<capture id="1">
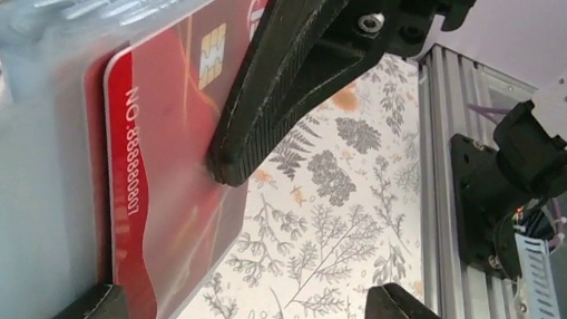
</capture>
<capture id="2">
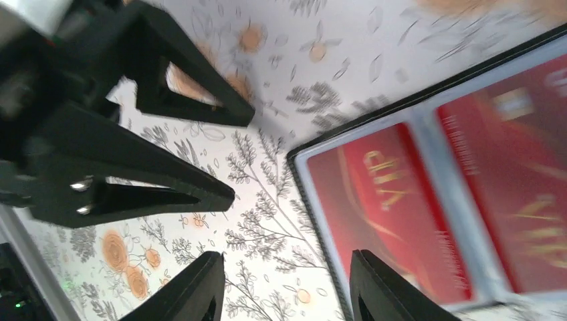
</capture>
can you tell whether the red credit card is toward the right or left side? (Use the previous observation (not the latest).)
left
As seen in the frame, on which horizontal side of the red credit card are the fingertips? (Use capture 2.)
left
